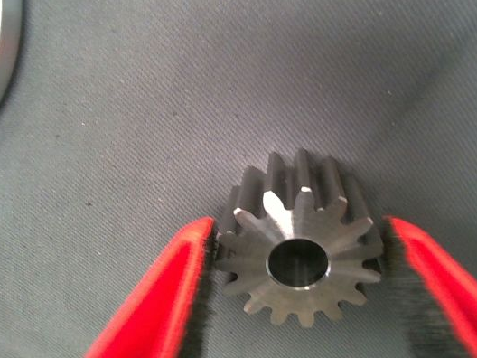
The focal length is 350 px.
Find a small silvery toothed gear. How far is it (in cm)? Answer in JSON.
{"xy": [300, 242], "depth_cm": 8.8}
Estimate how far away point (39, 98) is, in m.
0.10
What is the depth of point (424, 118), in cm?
9.4
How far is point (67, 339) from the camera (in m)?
0.13
